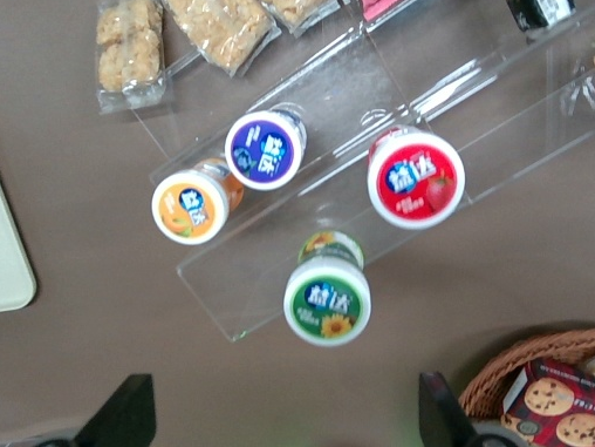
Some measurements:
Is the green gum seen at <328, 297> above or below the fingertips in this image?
above
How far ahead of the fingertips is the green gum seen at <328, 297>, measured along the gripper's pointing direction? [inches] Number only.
4.9
